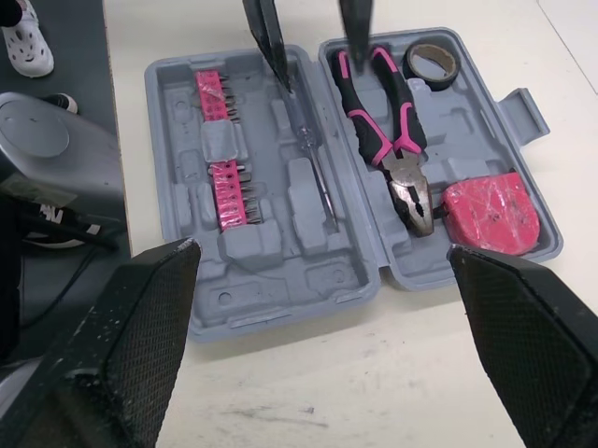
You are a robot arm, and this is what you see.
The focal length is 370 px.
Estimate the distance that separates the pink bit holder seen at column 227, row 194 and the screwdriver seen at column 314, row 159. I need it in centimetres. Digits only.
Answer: 6.3
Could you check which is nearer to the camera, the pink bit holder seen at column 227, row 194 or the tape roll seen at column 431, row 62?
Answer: pink bit holder
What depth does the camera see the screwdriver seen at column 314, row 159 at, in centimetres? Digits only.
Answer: 24.5
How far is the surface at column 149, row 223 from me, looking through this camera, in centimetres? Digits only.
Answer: 23.5
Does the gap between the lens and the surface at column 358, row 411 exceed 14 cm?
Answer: yes
